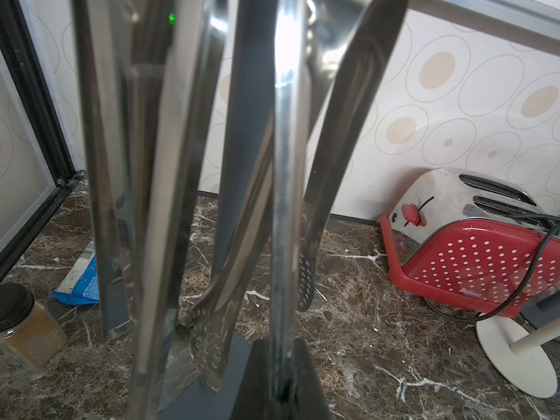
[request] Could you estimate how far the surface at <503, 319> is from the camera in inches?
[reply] 20.9 inches.
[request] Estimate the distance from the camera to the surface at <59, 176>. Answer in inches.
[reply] 20.7 inches.
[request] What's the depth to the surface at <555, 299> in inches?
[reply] 21.8 inches.
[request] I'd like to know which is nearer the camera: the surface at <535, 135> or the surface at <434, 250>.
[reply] The surface at <434, 250>.
